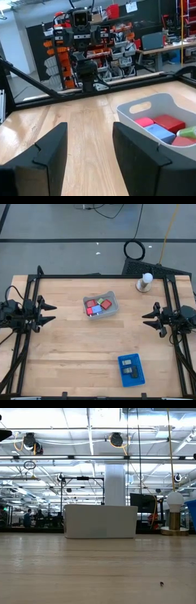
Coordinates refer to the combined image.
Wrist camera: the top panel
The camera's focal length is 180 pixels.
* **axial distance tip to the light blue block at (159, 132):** 8.7 inches
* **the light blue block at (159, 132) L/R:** right
